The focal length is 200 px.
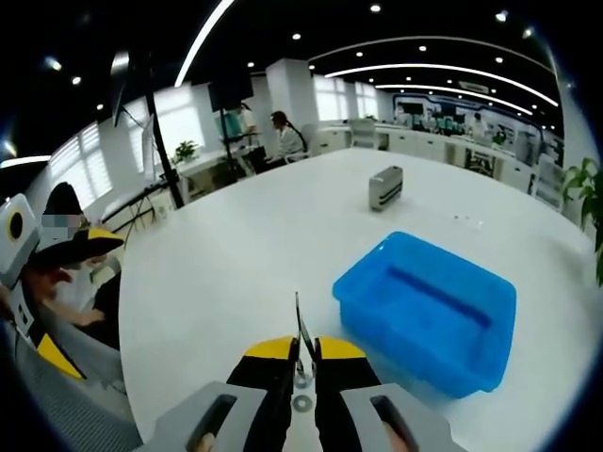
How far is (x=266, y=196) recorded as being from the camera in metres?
0.521

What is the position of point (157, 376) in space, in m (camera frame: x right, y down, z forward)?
(-0.163, 0.150, 0.139)

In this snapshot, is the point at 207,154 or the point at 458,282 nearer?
the point at 458,282

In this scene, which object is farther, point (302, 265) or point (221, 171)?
point (221, 171)

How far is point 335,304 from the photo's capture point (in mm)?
212

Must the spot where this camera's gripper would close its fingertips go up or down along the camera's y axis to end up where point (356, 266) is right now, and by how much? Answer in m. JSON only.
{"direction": "up", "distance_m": 0.039}

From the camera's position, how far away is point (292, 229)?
356mm

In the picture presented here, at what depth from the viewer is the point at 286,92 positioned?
122.35 inches

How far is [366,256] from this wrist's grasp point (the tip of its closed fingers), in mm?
103

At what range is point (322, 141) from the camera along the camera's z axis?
10.498 feet

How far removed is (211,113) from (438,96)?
5.431 meters

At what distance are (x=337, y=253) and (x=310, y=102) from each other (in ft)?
14.780

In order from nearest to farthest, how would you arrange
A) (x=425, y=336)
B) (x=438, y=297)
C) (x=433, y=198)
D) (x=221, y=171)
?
(x=425, y=336) → (x=438, y=297) → (x=433, y=198) → (x=221, y=171)

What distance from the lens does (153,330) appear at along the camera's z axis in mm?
193

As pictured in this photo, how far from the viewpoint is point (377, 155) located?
81.7 cm

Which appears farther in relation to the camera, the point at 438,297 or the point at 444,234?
the point at 444,234

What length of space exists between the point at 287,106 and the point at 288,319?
4.177 metres

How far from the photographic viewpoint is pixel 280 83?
302.1 cm

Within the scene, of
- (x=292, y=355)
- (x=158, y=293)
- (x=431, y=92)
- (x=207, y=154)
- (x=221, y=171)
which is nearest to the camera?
(x=292, y=355)

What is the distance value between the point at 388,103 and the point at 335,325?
7545 millimetres

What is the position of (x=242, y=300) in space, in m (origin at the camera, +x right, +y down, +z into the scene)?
(-0.075, 0.073, 0.232)

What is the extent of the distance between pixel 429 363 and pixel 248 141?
8.100 ft

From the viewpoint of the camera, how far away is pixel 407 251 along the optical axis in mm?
212

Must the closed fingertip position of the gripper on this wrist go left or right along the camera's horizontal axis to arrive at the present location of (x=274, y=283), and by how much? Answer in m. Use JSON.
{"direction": "left", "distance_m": 0.041}

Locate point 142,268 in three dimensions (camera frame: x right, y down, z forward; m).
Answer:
(-0.336, 0.056, 0.315)

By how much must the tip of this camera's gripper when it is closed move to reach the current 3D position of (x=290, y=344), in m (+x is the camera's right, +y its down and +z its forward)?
(-0.011, -0.010, -0.033)

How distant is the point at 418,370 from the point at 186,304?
11.07 inches
